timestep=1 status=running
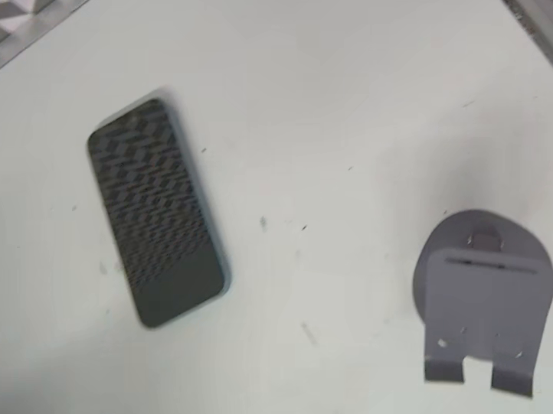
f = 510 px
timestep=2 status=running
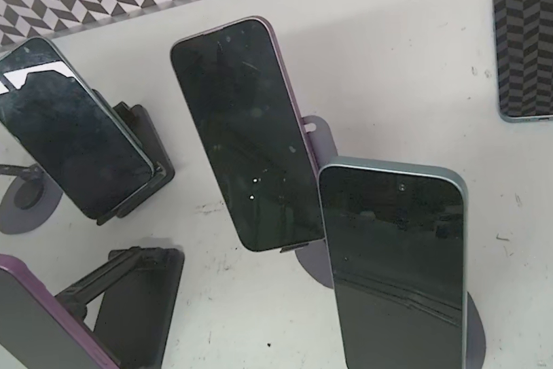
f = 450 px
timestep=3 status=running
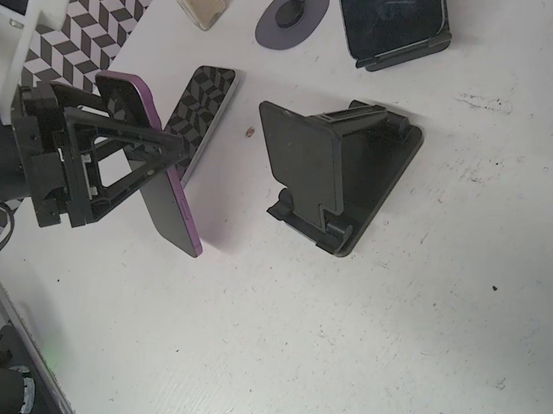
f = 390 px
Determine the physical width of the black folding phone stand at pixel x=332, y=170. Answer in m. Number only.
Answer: 0.117
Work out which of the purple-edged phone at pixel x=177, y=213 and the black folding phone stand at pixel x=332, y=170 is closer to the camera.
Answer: black folding phone stand
